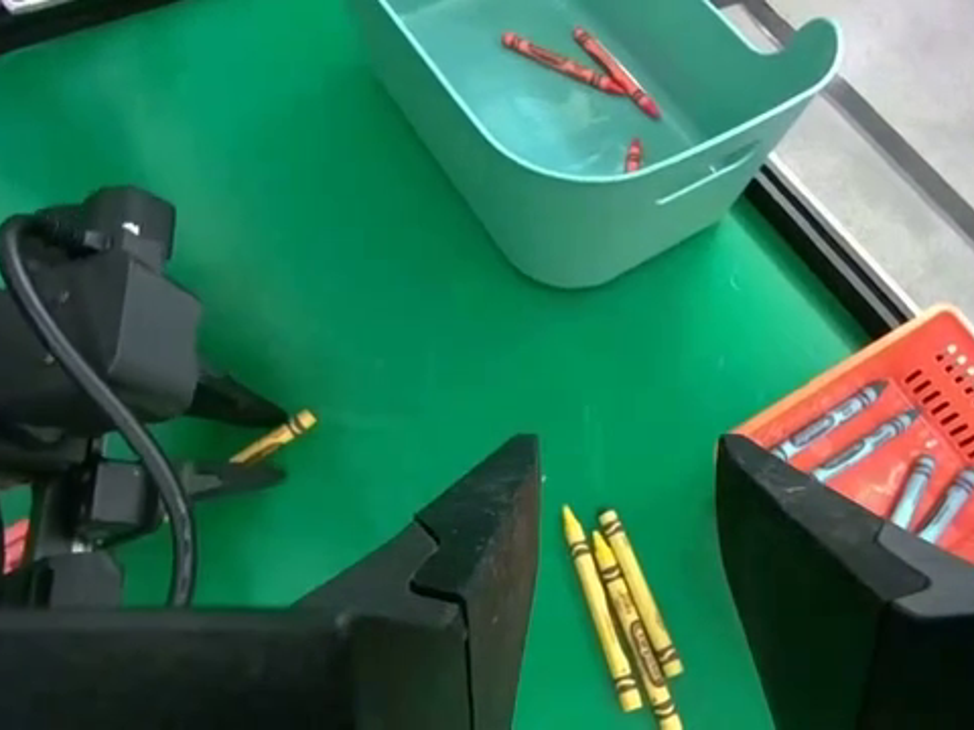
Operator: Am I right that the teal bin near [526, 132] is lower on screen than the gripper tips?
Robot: no
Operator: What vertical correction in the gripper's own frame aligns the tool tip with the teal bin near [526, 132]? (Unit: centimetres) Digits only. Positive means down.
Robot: -4.3
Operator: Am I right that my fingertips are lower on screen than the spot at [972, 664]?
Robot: no
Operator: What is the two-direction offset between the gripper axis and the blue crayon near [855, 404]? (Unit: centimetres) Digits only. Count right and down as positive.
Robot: [13.6, 8.9]
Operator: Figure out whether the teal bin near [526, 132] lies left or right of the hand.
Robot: left
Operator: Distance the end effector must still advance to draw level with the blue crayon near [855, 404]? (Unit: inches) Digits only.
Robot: 8.8
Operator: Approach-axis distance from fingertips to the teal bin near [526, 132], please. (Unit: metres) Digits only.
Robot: 0.345
